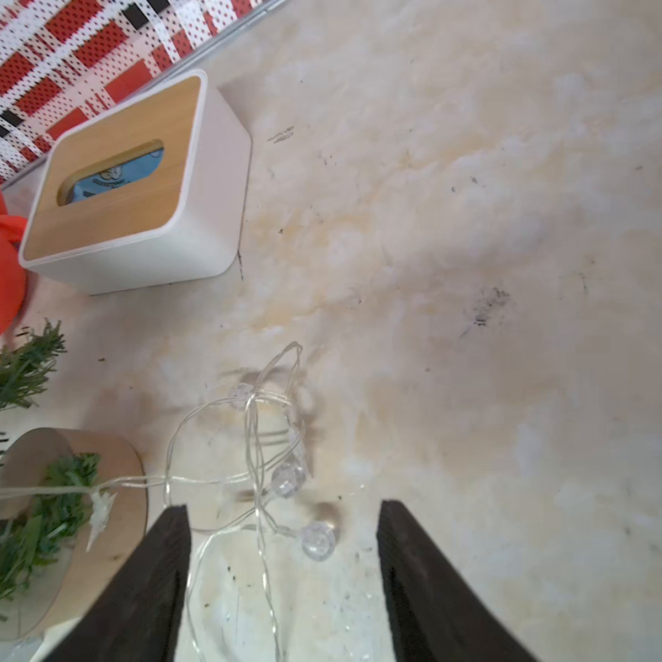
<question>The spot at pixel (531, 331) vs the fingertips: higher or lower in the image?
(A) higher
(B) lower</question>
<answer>A</answer>
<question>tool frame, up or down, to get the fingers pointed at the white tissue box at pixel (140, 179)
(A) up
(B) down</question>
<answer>A</answer>
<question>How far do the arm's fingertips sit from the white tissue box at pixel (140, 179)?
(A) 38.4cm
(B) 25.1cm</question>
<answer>B</answer>
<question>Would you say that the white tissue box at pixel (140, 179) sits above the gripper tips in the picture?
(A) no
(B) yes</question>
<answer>B</answer>
